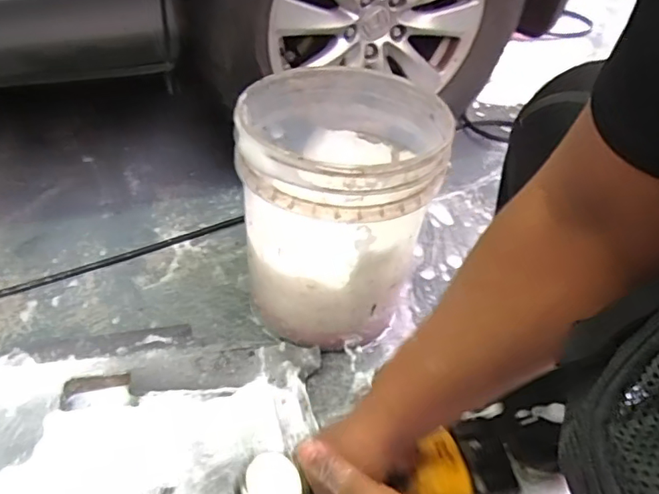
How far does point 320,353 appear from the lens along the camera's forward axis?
864mm

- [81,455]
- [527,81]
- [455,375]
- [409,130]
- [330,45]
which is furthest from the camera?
[527,81]

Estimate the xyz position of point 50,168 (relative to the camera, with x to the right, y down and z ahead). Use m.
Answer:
(-0.648, -0.182, 1.166)

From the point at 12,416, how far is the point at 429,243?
2.637 feet

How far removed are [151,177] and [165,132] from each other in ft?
0.599

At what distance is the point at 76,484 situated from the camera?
24.33 inches

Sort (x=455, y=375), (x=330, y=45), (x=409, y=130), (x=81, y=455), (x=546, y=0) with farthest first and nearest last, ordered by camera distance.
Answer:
1. (x=546, y=0)
2. (x=330, y=45)
3. (x=409, y=130)
4. (x=81, y=455)
5. (x=455, y=375)

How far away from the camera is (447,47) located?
3.893ft

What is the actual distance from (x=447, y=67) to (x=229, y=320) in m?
0.757

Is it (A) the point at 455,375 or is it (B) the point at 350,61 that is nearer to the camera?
(A) the point at 455,375

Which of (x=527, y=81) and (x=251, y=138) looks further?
(x=527, y=81)

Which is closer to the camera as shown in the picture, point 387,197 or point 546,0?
point 387,197

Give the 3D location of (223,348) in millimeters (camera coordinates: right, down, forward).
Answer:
(-165, 158, 809)

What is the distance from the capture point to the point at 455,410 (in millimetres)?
427

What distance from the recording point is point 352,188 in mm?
647

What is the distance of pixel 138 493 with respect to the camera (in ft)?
2.040

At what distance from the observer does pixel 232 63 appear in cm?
96.1

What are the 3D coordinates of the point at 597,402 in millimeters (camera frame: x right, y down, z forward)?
(100, 59, 212)

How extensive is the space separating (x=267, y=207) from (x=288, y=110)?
0.718 feet

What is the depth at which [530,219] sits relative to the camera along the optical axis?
14.82 inches

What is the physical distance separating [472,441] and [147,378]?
464 mm

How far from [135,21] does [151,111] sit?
0.495 m

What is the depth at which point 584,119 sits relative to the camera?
1.150ft
